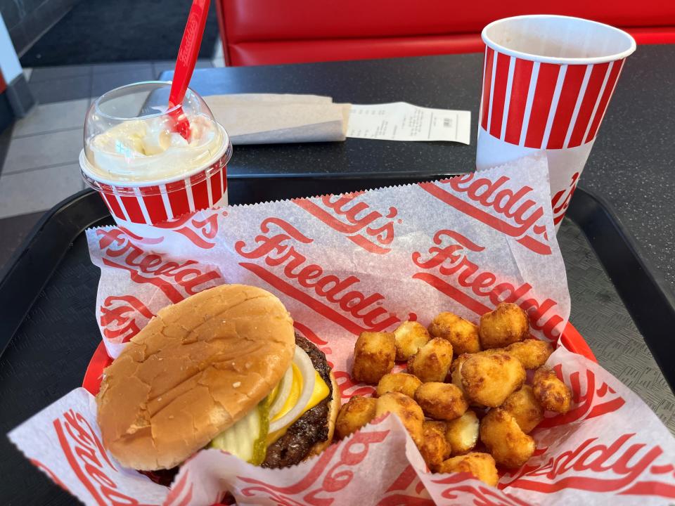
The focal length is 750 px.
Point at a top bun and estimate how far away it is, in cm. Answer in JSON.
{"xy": [193, 374], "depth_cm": 38.0}
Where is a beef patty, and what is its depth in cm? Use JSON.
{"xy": [294, 432], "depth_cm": 38.6}
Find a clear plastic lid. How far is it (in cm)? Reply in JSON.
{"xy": [149, 135], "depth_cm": 42.8}
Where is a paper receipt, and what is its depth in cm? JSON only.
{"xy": [408, 123], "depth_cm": 61.2}
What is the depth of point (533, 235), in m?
0.426
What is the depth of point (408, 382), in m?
0.408
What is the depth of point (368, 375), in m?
0.427
